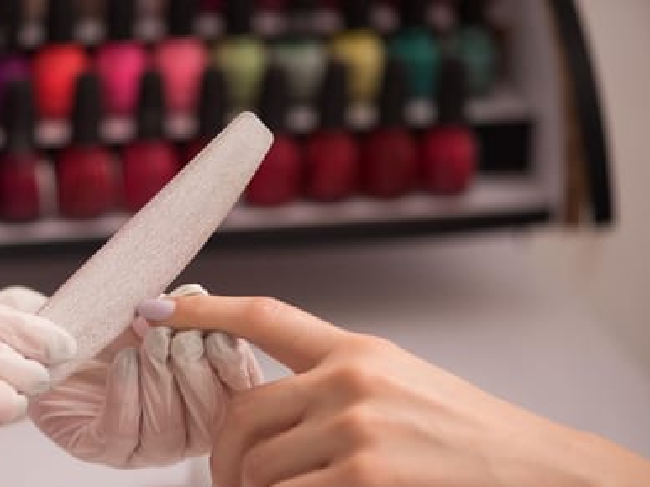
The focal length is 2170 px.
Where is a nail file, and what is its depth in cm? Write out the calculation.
Location: (157, 240)
Edge pixels: (52, 378), (264, 126)
Size in pixels = √((264 − 52)² + (378 − 126)²) = 329 px
True size ≈ 12.7 cm
Depth = focal length × true size ÷ size in pixels = 2170 × 12.7 ÷ 329 = 83.8 cm
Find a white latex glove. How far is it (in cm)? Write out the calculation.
Location: (141, 393)
Edge pixels: (31, 403), (259, 380)
Size in pixels = √((259 − 31)² + (403 − 380)²) = 229 px
True size ≈ 9.1 cm
Depth = focal length × true size ÷ size in pixels = 2170 × 9.1 ÷ 229 = 86.2 cm
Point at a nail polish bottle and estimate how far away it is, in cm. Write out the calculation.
Location: (86, 158)
Edge pixels: (86, 217), (88, 73)
Size in pixels = √((88 − 86)² + (217 − 73)²) = 144 px
True size ≈ 8.3 cm
Depth = focal length × true size ÷ size in pixels = 2170 × 8.3 ÷ 144 = 125.1 cm
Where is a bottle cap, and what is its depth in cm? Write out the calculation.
Location: (88, 109)
Edge pixels: (84, 143), (89, 73)
Size in pixels = √((89 − 84)² + (143 − 73)²) = 70 px
True size ≈ 4.0 cm
Depth = focal length × true size ÷ size in pixels = 2170 × 4.0 ÷ 70 = 124.0 cm
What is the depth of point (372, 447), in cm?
79.1
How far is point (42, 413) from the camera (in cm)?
89.4
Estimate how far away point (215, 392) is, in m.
0.851
